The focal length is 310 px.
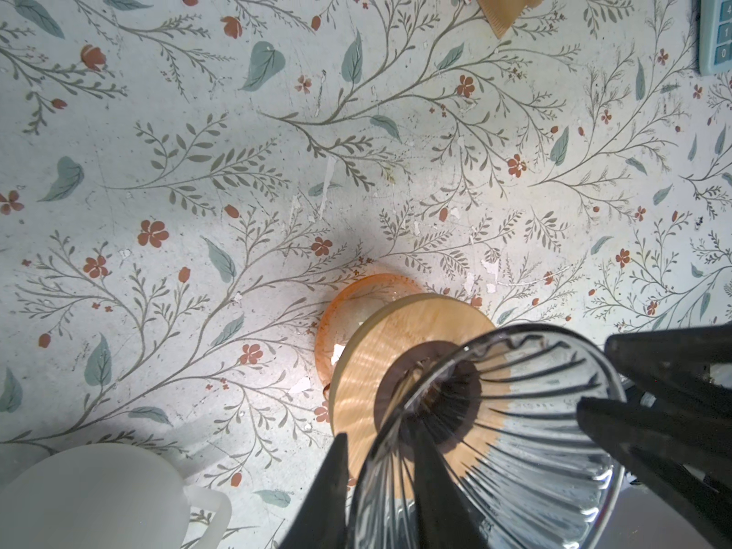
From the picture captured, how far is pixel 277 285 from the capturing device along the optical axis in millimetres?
225

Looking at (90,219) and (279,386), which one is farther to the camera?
(279,386)

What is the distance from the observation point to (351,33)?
214 millimetres

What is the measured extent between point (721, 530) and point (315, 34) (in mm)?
282

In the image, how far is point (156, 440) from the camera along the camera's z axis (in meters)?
0.219

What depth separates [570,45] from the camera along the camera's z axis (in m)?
0.259

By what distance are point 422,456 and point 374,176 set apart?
0.621 ft

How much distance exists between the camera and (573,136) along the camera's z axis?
273 mm

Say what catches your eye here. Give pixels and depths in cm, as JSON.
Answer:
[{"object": "white jug", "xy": [83, 494], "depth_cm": 17.1}]

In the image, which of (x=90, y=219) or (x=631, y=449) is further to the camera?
(x=90, y=219)

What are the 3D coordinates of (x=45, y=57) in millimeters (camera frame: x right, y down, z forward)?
(-173, -110, 177)

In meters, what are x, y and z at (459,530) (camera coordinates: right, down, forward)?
(0.019, 0.047, 0.060)

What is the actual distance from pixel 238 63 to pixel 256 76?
0.012 m

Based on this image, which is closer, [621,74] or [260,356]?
[260,356]

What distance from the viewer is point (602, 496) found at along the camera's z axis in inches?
4.86

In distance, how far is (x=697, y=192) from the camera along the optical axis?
327 millimetres

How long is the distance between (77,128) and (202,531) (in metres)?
0.266

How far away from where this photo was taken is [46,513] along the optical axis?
160 millimetres
